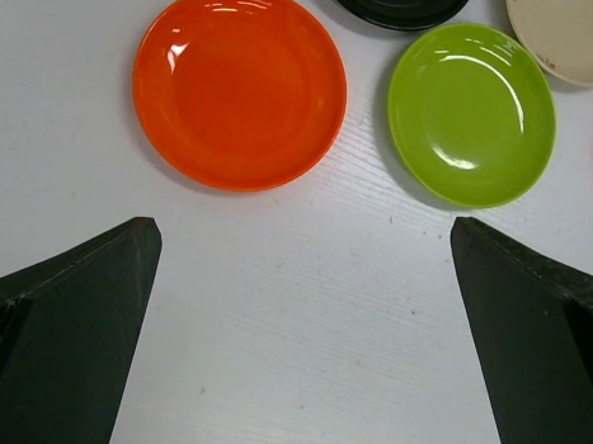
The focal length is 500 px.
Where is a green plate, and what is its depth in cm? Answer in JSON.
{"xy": [471, 112], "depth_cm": 40.8}
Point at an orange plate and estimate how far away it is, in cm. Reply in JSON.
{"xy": [241, 85], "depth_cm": 36.1}
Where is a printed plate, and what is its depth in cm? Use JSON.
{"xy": [577, 0], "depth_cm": 44.6}
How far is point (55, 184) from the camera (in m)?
0.33
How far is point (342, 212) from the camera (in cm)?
37.5
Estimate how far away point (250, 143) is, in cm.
35.8
